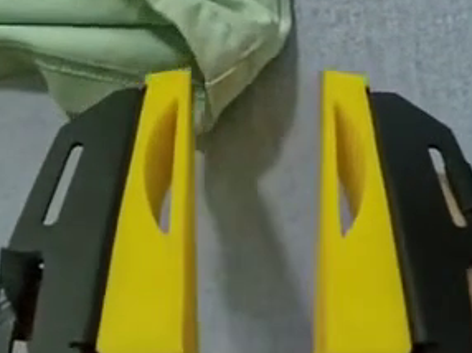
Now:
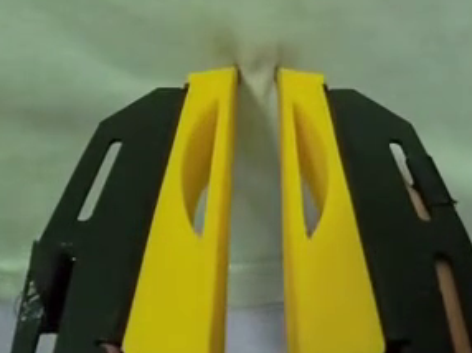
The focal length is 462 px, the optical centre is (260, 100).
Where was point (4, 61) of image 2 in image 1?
out of view
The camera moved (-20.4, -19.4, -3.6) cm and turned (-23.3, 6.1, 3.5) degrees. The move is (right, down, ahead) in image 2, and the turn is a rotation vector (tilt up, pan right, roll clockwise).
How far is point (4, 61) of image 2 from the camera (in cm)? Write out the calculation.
Same point in image 1: out of view, so can't triangulate
Estimated depth ≈ 21.8 cm
